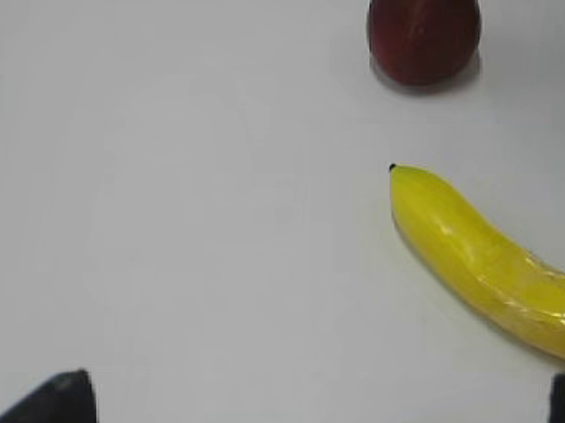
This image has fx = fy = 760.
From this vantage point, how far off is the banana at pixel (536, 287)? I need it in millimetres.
approximately 358 mm
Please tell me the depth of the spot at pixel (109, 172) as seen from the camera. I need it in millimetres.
approximately 459 mm
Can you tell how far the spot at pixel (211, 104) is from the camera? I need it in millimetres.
approximately 497 mm
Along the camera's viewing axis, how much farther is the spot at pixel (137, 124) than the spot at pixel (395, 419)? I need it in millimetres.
approximately 131 mm
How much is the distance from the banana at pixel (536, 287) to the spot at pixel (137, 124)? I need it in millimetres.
approximately 264 mm
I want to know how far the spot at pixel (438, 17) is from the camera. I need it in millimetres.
approximately 464 mm
